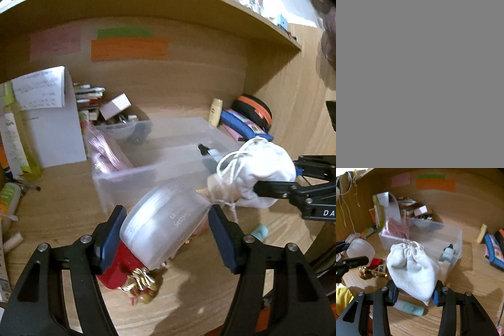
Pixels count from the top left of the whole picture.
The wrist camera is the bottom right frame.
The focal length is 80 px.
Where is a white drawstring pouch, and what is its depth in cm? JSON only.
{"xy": [414, 270], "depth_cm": 8.3}
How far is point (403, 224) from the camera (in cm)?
29.7
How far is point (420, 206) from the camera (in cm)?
39.6
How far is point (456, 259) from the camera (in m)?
0.16
